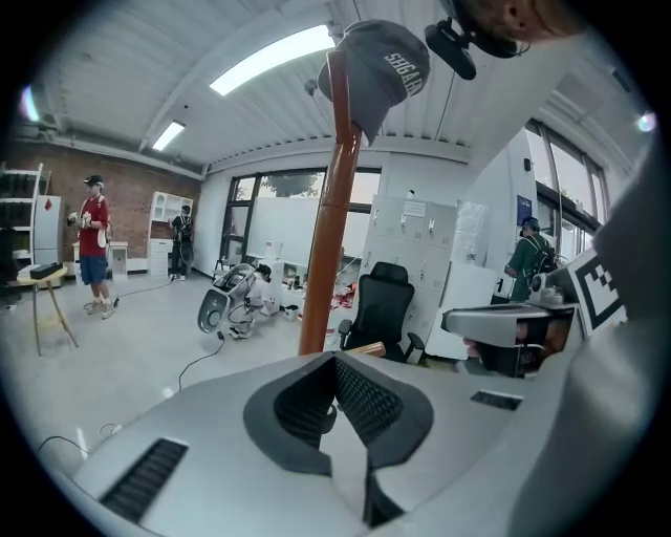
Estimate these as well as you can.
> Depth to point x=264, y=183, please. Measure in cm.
Approximately 307.6 cm.
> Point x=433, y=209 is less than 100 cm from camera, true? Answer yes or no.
No
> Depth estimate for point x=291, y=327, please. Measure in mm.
I'd estimate 2172 mm.
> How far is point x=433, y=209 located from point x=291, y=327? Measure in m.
That's roughly 2.352 m.
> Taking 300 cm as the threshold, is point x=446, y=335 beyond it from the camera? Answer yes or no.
No
